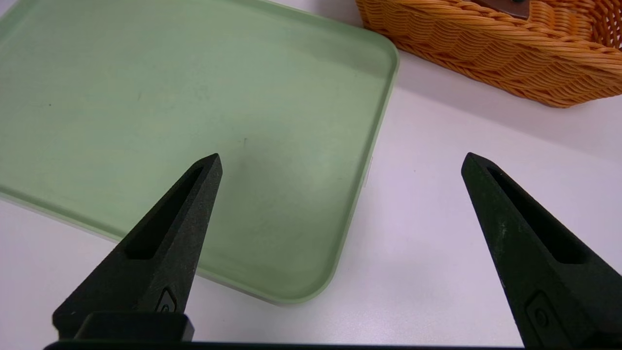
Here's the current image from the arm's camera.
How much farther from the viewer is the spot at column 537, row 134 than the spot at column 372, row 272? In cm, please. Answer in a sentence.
The camera's distance to the spot at column 537, row 134 is greater than its distance to the spot at column 372, row 272 by 5.3 cm.
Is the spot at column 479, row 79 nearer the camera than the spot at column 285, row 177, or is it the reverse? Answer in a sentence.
Of the two, the spot at column 479, row 79 and the spot at column 285, row 177, the one nearest the camera is the spot at column 285, row 177.
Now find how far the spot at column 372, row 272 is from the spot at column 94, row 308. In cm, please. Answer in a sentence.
In the real scene, the spot at column 94, row 308 and the spot at column 372, row 272 are separated by 21.2 cm, point to point.
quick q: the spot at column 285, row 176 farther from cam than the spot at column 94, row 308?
Yes
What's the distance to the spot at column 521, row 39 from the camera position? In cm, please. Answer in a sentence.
From the viewpoint of this photo, the spot at column 521, row 39 is 23.3 cm away.
